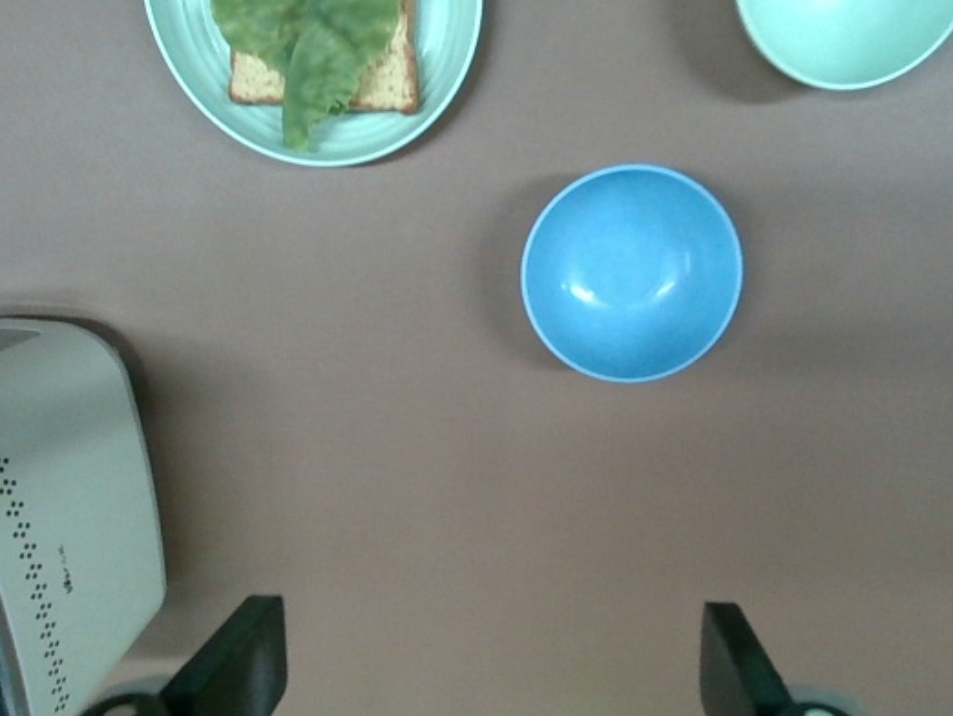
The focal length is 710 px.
The span of the blue bowl near (632, 271) from edge to edge is 14cm.
